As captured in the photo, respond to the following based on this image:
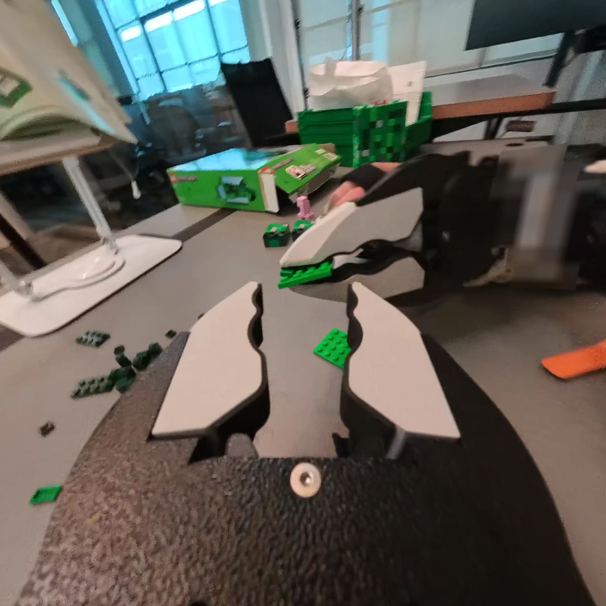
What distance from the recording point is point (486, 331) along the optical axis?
0.212m

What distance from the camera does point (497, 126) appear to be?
212.6 centimetres

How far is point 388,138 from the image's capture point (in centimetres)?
35.1

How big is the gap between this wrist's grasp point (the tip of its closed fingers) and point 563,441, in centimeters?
17.3

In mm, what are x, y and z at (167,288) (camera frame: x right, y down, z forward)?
(-175, -19, 329)

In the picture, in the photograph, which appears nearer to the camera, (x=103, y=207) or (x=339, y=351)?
(x=339, y=351)

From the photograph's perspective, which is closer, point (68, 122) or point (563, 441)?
point (563, 441)

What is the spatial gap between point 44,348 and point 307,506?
34.9 centimetres

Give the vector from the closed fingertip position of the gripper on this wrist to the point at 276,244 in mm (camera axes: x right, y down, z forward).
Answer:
(-41, -78, 233)

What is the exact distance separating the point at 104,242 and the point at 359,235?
1.491ft

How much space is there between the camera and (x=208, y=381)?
0.242ft

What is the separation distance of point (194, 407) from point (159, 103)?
435.2cm

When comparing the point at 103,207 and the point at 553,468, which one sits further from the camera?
the point at 103,207

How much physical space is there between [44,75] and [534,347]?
0.541 metres

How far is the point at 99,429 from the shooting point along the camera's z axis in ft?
0.201

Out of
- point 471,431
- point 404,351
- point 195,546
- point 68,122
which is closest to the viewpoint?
point 195,546

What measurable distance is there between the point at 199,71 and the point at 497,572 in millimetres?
6068

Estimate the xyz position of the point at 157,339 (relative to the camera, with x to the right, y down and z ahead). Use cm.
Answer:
(-14.7, 3.7, 25.6)

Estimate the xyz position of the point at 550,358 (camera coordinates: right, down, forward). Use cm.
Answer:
(17.5, 3.9, 18.0)

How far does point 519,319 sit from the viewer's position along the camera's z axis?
0.710 ft

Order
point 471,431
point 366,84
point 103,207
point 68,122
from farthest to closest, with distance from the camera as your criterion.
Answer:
point 103,207
point 366,84
point 68,122
point 471,431

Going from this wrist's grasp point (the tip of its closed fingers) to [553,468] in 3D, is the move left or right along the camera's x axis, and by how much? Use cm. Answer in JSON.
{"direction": "right", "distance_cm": 13.4}

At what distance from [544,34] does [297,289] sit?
297.7cm

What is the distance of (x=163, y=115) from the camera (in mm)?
3052

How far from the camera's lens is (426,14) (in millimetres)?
2848

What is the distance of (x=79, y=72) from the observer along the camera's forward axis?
337 mm

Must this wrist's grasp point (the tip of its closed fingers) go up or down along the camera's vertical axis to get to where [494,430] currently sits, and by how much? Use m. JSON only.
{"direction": "down", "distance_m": 0.040}
